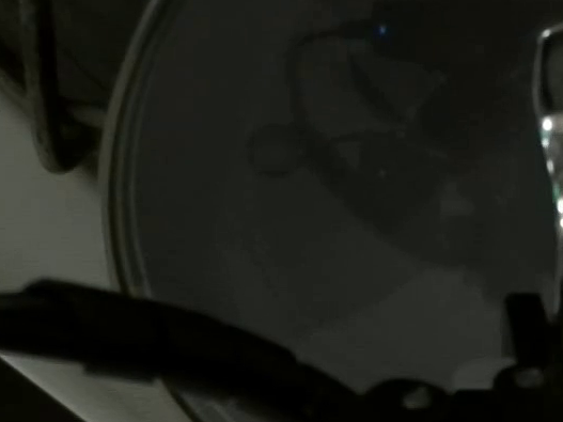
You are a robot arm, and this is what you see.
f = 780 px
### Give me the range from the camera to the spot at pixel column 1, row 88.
Approximately 27.3 cm.

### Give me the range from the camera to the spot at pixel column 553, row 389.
Approximately 11.3 cm.

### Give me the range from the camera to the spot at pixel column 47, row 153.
Approximately 24.7 cm.

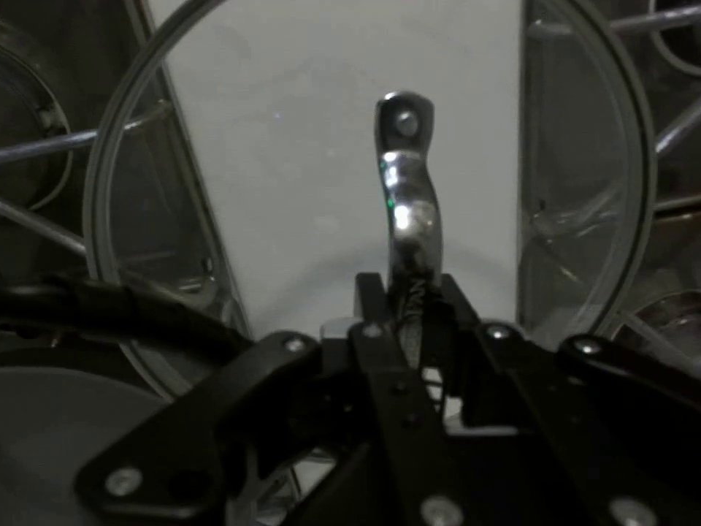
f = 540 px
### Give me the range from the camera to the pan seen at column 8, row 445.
Approximately 28.2 cm.

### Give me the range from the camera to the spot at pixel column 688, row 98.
Approximately 30.0 cm.

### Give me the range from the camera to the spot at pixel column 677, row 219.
Approximately 32.5 cm.

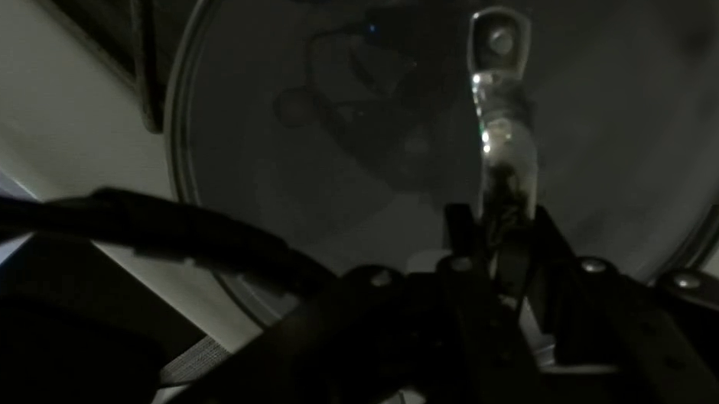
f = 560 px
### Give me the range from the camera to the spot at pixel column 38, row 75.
Approximately 26.3 cm.

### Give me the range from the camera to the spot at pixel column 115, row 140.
Approximately 27.9 cm.

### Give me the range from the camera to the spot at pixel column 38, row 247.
Approximately 52.6 cm.

